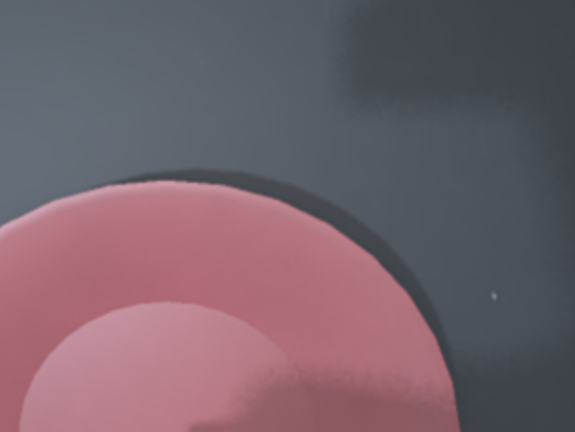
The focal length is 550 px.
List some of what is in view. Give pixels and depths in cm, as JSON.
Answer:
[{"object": "plate", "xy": [164, 431], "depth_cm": 15.7}]

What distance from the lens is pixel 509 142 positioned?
17.2 centimetres

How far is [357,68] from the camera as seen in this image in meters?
0.160

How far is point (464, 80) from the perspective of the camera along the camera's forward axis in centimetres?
16.7

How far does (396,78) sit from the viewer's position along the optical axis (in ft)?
0.534

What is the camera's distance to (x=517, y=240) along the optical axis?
17.6 centimetres

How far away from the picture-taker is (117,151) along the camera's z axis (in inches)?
5.84

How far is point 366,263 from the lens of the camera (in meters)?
0.146

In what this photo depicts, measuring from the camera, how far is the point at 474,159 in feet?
0.559
